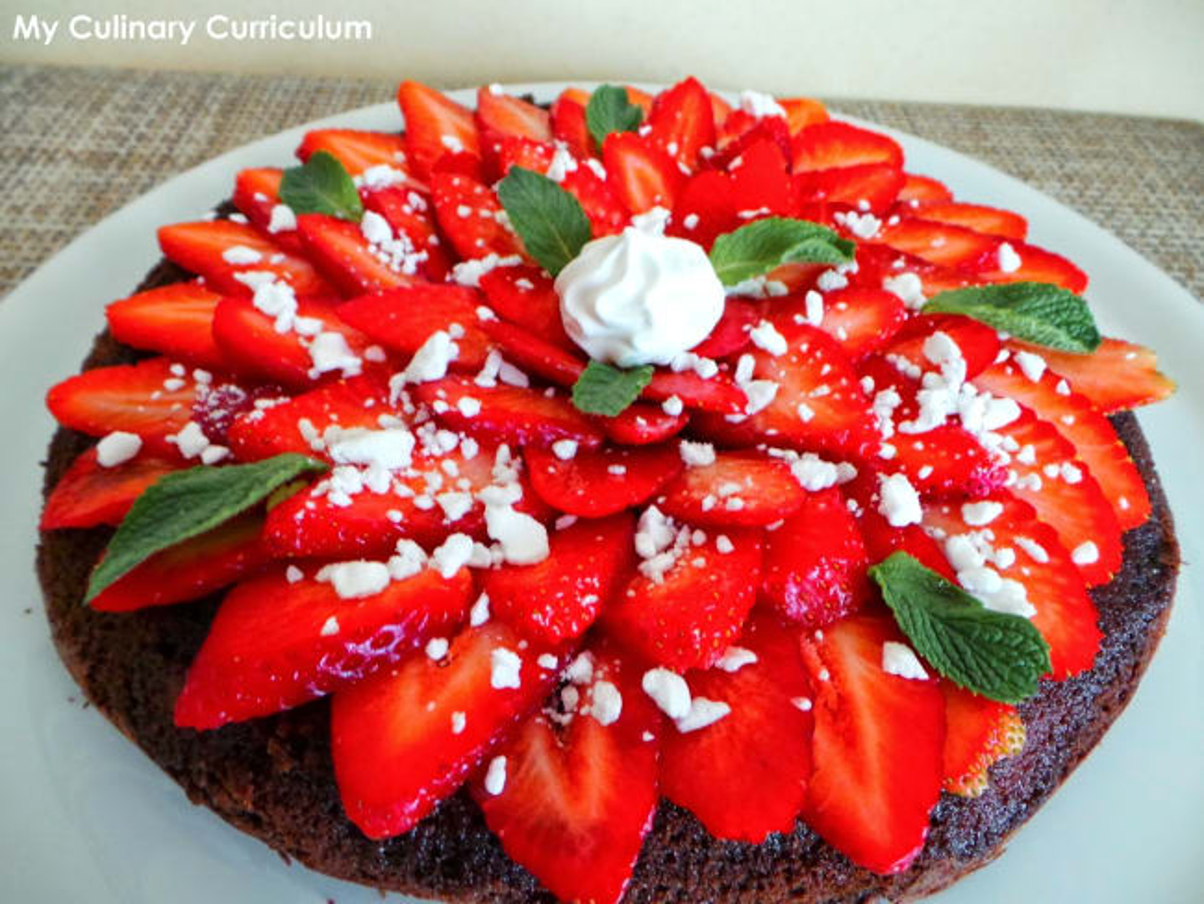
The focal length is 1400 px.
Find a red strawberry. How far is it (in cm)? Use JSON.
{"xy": [310, 640], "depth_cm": 20.3}
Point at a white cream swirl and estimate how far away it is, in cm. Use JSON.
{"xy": [639, 297], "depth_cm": 22.8}
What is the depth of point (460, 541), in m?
0.211
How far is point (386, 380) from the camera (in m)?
0.237
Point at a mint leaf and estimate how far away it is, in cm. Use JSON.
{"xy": [191, 510], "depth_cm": 21.0}
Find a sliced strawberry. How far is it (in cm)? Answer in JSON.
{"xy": [871, 747], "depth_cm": 20.6}
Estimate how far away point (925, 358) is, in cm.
24.8
